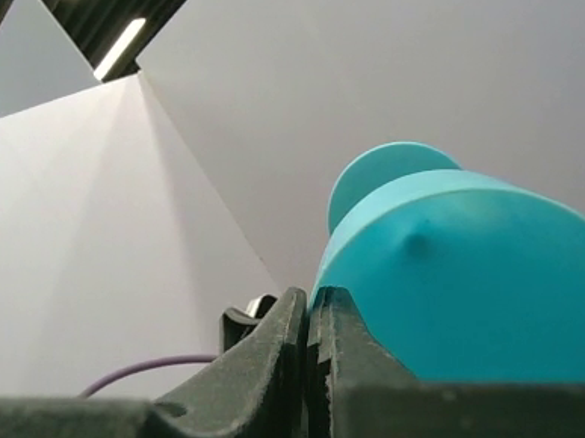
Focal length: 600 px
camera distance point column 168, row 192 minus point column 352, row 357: 102.8 cm
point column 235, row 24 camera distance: 100.3 cm
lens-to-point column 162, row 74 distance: 115.6 cm
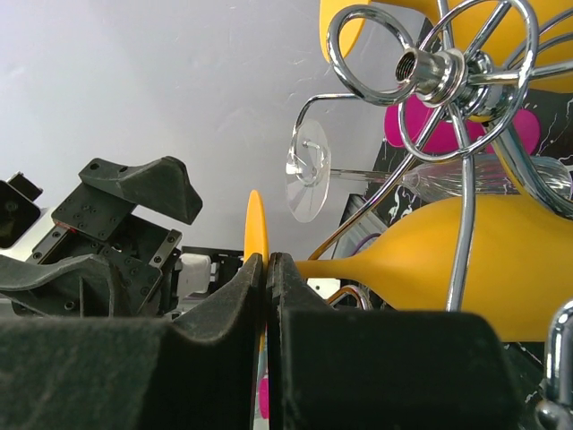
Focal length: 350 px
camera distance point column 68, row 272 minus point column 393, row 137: -22.0 cm
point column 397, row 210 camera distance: 66.1 cm
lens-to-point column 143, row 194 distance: 25.8 cm
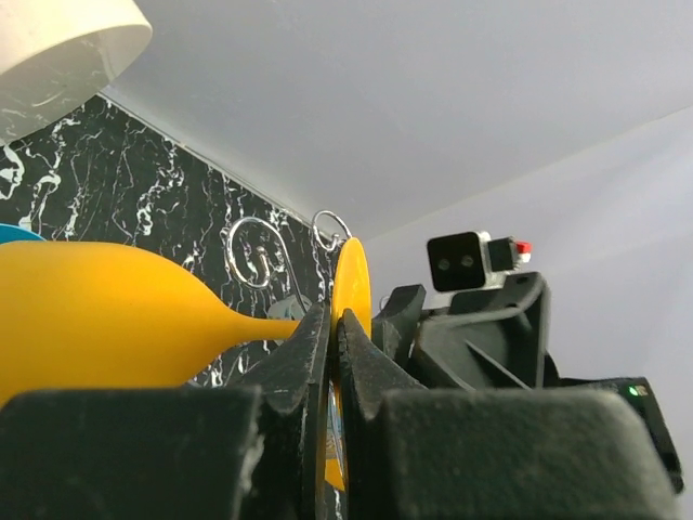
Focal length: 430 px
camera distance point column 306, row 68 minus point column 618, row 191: -13.0 cm
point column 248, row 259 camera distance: 77.6 cm
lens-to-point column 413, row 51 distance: 66.7 cm
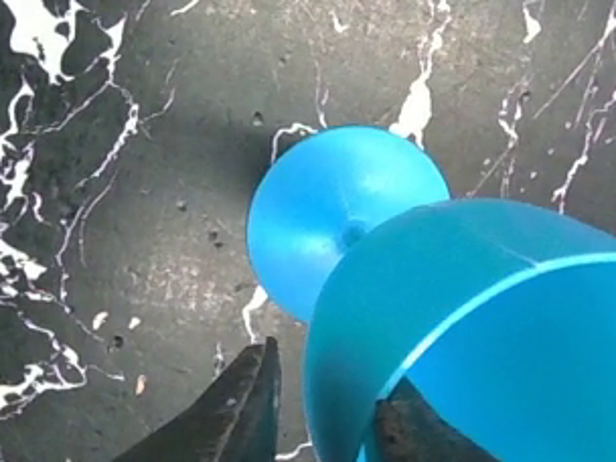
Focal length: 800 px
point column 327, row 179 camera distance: 26.8 cm
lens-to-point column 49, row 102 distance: 25.1 cm
